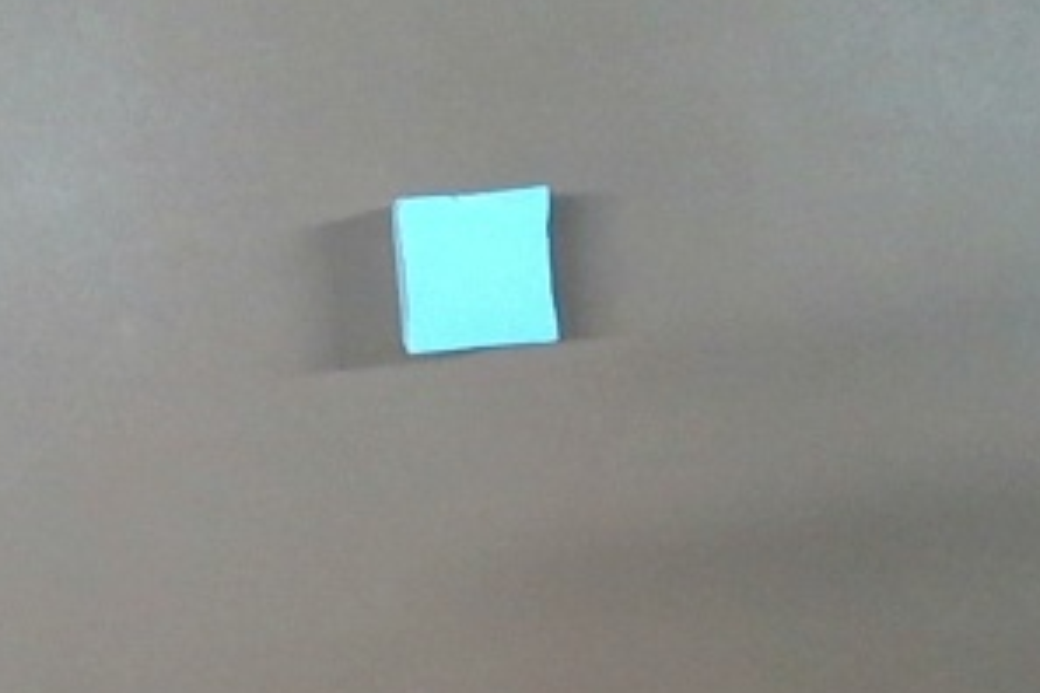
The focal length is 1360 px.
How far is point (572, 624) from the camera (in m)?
0.614
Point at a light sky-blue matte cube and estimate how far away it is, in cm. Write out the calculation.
Position in the image: (474, 253)
Endpoints: (469, 192), (482, 346)
Size in pixels = sqrt((482 - 469)^2 + (346 - 192)^2) = 155 px
Actual size: about 5.9 cm
Distance = focal length * actual size / size in pixels = 1360 * 5.9 / 155 = 51.8 cm
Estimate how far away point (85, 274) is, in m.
0.585
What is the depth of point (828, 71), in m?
0.566
